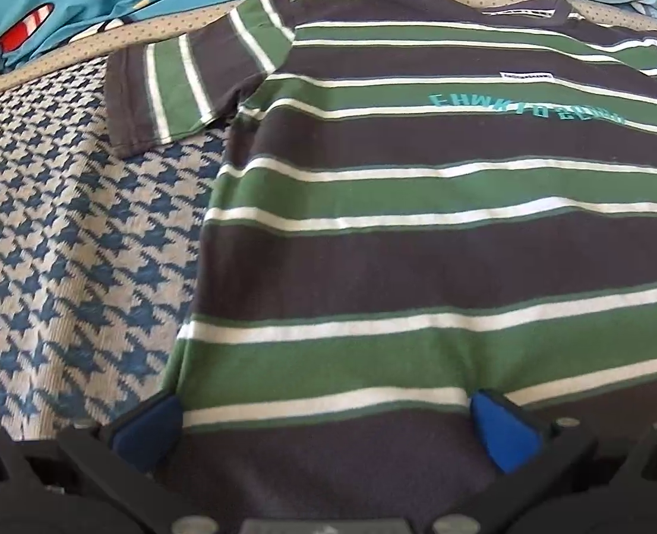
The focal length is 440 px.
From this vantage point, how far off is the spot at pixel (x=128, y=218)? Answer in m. 0.213 m.
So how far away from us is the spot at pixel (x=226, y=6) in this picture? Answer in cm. 34.5 cm.
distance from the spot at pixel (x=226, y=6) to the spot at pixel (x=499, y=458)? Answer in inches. 15.7 in.
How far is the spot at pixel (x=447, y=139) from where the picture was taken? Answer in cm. 22.9 cm.
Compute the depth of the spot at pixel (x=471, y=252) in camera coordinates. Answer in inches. 7.1 in.
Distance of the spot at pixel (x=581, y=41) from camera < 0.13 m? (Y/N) N.
